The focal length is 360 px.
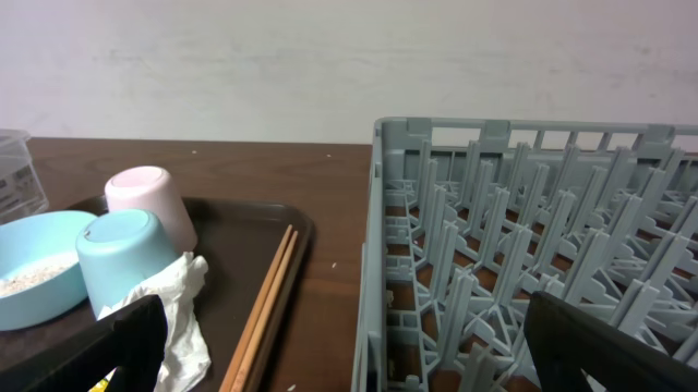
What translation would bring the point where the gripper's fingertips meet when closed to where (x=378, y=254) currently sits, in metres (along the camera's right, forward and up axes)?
(0.020, 0.117, -0.001)

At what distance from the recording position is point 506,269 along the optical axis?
0.27m

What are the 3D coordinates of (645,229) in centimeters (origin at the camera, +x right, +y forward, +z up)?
(32.0, 37.4, -3.7)

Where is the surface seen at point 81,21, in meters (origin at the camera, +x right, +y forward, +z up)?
(-0.409, 0.541, 0.269)

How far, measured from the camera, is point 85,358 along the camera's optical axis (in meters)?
0.07

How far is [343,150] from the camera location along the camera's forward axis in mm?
585

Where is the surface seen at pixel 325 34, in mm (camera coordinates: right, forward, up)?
(-30, 525, 239)

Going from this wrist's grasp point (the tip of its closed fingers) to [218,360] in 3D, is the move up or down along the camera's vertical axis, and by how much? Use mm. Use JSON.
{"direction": "down", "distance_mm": 87}

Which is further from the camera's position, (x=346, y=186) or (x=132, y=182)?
(x=346, y=186)

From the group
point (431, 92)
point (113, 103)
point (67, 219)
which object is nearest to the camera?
point (67, 219)

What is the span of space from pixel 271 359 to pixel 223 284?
9.5cm

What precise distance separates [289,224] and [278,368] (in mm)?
176

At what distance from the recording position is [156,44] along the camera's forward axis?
1.802 ft

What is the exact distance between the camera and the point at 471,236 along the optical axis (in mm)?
382

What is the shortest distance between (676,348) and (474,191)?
0.20 metres

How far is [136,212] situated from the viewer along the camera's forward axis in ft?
0.90

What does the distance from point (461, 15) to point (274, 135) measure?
0.34 metres

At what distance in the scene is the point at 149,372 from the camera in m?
0.09

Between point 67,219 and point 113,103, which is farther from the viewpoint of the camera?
point 113,103

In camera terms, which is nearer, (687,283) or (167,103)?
(687,283)

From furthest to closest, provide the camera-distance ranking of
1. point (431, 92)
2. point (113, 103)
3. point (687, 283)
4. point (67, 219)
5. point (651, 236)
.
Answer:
point (113, 103) → point (431, 92) → point (651, 236) → point (67, 219) → point (687, 283)

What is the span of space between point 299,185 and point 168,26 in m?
0.32

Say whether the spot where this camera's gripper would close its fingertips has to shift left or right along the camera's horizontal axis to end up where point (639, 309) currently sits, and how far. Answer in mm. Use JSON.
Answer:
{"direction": "right", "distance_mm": 175}

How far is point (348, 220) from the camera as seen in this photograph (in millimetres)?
417

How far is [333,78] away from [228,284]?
0.36 metres

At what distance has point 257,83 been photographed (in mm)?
568

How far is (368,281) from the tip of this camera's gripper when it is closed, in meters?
0.10
